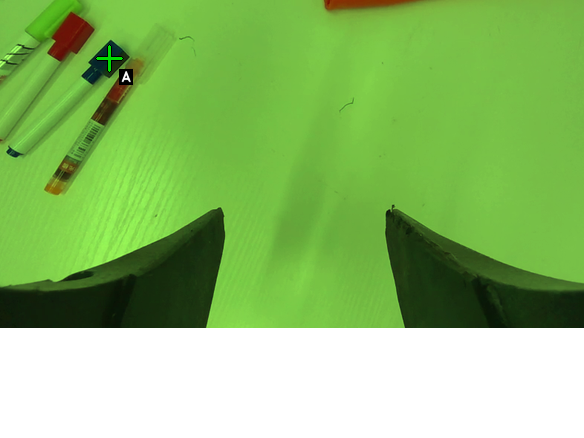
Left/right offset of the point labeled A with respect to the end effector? Left: 13.7 centimeters.
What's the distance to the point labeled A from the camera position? 22.3 centimeters.
